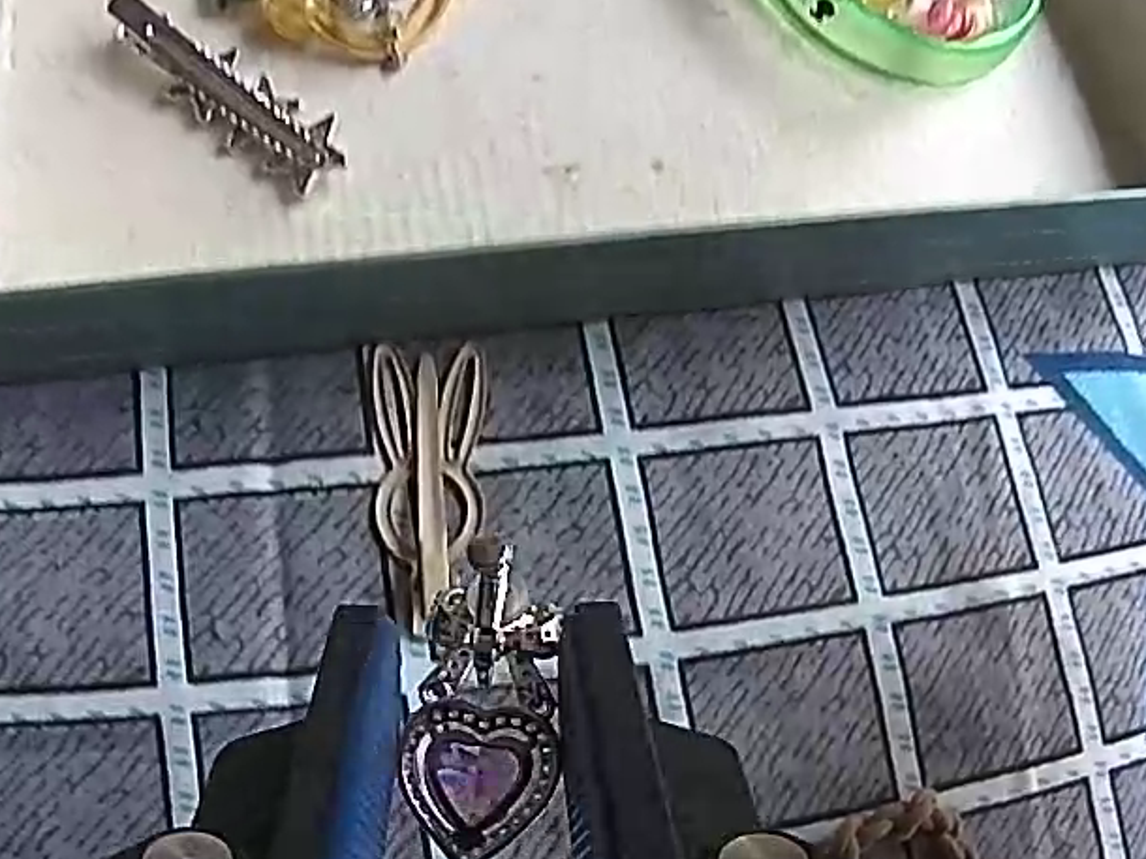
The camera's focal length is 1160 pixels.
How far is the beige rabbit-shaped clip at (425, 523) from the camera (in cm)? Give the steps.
Physical size: about 5.1 cm
Edge pixels: (425, 350), (425, 619)
Size in the image = 619 - 350 = 269 px
Distance from the camera = focal length * physical size / size in the image = 1160 * 5.1 / 269 = 22.0 cm
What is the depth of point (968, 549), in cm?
21.7
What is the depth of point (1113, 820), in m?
0.194
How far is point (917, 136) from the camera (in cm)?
25.6
